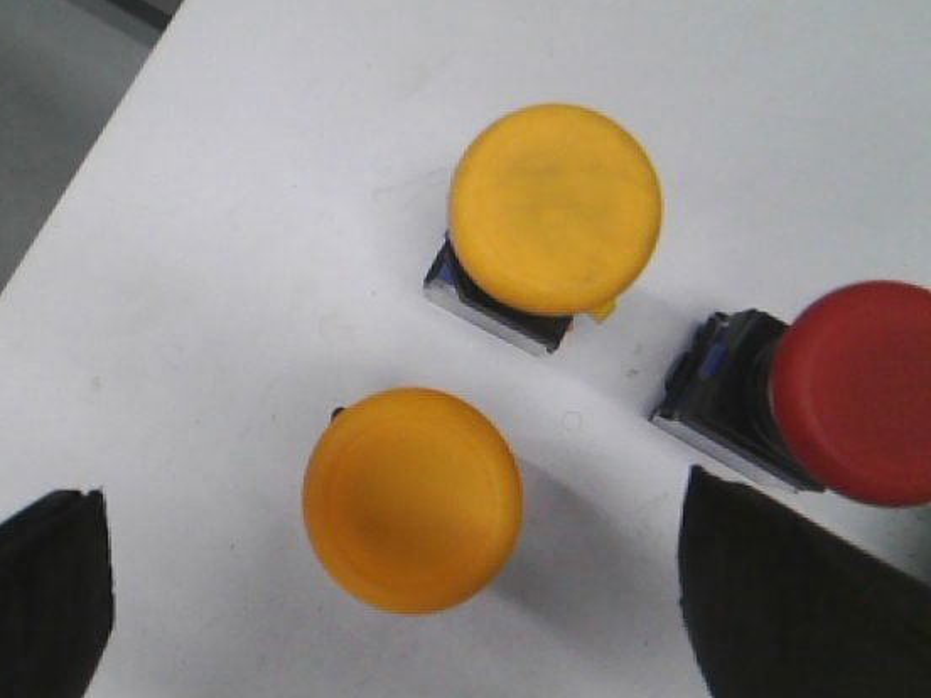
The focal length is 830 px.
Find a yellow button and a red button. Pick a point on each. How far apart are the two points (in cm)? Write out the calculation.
Yellow button: at (412, 479), depth: about 14.2 cm
Red button: at (850, 380), depth: about 14.2 cm
Gap in the image plane: about 7.7 cm
Depth gap = 14.2 - 14.2 = 0.0 cm
Distance = sqrt(gap in the image plane^2 + depth gap^2) = sqrt(7.7^2 + 0.0^2) = 7.7 cm
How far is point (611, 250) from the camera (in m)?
0.146
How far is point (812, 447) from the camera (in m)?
0.142
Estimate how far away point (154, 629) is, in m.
0.215
